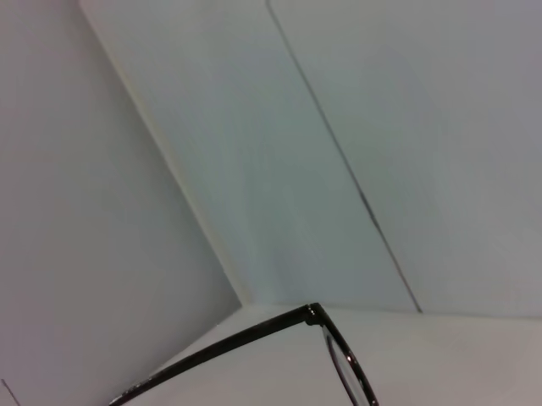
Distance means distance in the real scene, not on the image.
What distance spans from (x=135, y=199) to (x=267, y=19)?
40.6 centimetres

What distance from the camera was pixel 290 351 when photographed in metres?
0.673

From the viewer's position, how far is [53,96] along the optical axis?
75.7 cm

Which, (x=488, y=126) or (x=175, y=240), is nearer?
(x=488, y=126)

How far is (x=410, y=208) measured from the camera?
52.6 cm

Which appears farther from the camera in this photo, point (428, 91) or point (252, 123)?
point (252, 123)

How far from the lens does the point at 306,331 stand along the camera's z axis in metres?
0.712

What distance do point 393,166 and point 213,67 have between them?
26.1 centimetres

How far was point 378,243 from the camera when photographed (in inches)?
23.17

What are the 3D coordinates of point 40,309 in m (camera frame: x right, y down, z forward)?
(-0.335, 0.147, 0.732)

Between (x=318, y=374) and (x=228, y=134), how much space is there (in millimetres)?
325

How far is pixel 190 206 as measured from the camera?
0.871m

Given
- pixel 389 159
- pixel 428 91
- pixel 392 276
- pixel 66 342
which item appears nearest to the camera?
pixel 428 91

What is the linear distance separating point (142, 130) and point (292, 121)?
1.123 ft

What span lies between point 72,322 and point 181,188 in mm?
265

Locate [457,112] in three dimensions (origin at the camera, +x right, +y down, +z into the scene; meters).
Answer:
(0.151, -0.077, 0.431)

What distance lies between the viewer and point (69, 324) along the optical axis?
0.754 meters

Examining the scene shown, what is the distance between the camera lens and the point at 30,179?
0.732 m

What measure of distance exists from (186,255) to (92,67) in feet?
1.088

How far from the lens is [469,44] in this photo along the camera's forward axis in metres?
0.395

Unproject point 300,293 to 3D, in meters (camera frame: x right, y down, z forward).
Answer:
(0.035, 0.136, 0.785)

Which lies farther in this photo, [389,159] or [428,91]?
[389,159]

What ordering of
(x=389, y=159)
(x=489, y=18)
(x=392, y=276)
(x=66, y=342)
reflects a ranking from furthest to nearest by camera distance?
1. (x=66, y=342)
2. (x=392, y=276)
3. (x=389, y=159)
4. (x=489, y=18)
